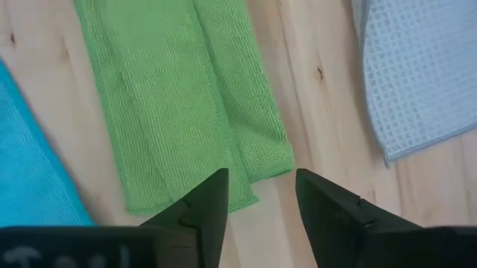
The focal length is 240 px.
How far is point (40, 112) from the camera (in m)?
0.17
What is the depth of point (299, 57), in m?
0.20
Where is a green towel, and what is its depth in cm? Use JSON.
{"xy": [191, 111], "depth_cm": 18.2}
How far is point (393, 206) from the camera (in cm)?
21.4
